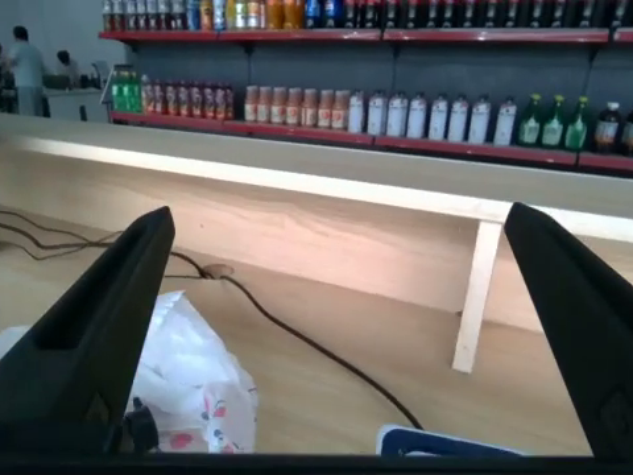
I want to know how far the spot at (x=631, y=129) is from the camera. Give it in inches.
The z-distance from the camera to the spot at (x=631, y=129) is 56.3in.
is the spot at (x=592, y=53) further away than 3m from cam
no
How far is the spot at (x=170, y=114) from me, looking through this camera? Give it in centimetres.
The spot at (x=170, y=114) sits 203.3cm from the camera.
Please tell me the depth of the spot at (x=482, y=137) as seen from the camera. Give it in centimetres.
The z-distance from the camera to the spot at (x=482, y=137) is 166.6cm.
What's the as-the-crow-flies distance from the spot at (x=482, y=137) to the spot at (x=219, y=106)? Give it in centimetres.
The direct distance between the spot at (x=482, y=137) and the spot at (x=219, y=106) works out to 116.6cm.
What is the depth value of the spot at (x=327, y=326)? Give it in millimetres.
The distance between the lens and the spot at (x=327, y=326) is 449mm.
